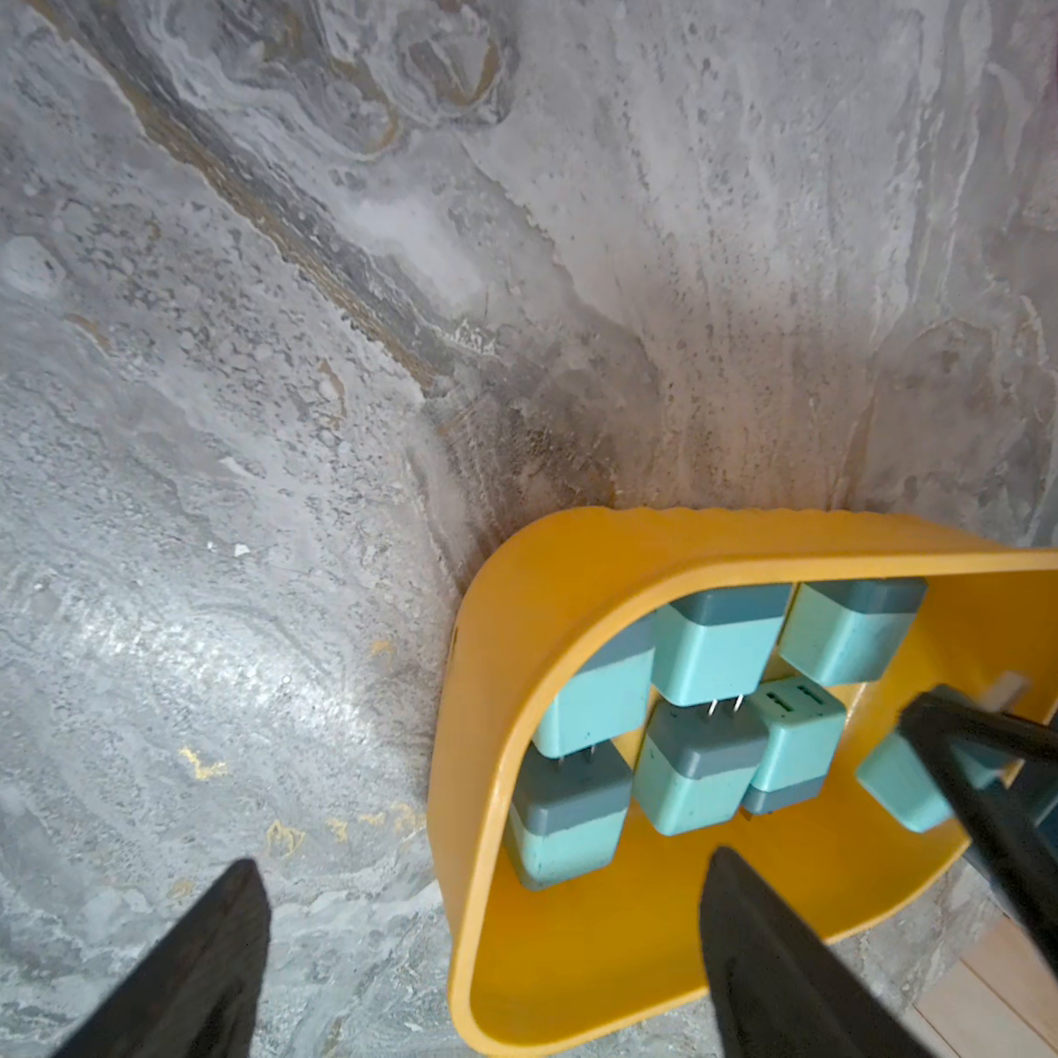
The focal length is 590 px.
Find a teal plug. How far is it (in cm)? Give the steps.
Position in the image: (702, 751)
Edges: (643, 746), (747, 786)
Size in pixels = √((747 - 643)² + (786 - 746)²) = 111 px
True size ≈ 4.4 cm
Depth = focal length × true size / size in pixels = 590 × 4.4 / 111 = 23.4 cm
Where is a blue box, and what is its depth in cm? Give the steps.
Position in the image: (601, 703)
Edges: (551, 757), (653, 655)
Size in pixels = √((653 - 551)² + (757 - 655)²) = 144 px
True size ≈ 4.4 cm
Depth = focal length × true size / size in pixels = 590 × 4.4 / 144 = 18.0 cm
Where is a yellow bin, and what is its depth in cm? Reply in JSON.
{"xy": [578, 957], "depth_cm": 20.1}
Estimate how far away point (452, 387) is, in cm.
16.0
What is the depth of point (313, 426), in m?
0.150
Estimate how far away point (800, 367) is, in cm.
20.1
